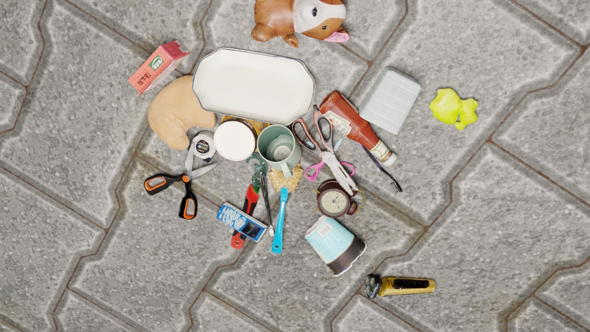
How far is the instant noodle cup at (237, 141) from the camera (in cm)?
107.3
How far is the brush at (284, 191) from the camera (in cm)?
115.3
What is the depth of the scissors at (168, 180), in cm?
118.2
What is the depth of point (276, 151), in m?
1.009
